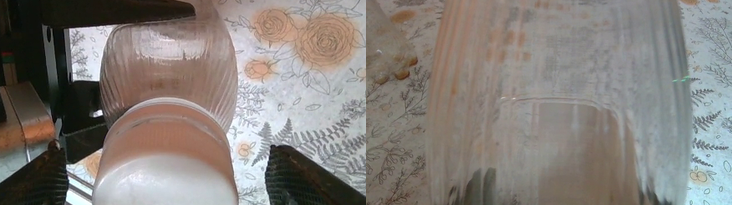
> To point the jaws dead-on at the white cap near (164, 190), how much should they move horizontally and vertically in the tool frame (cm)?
You'd go 0.1 cm left and 1.1 cm down.
